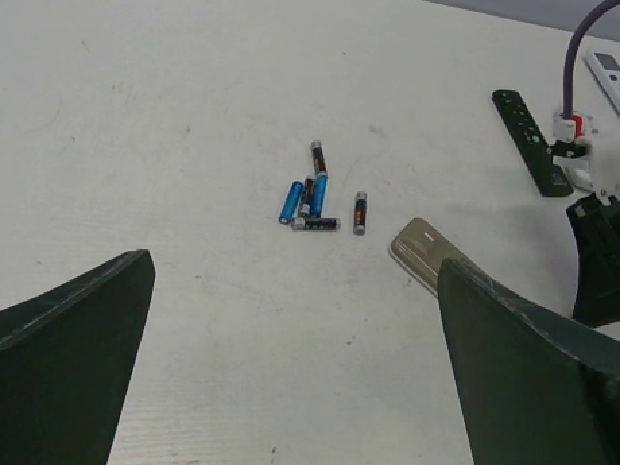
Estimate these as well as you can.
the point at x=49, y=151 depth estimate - 41.7 centimetres
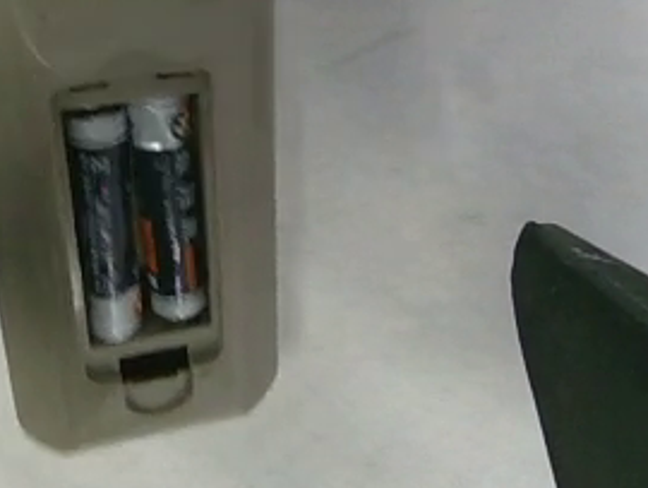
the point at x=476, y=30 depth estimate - 15.9 centimetres
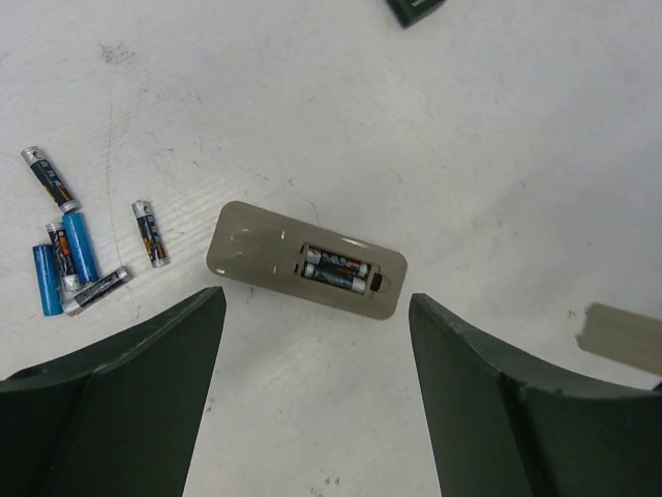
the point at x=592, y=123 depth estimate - 33.6 centimetres
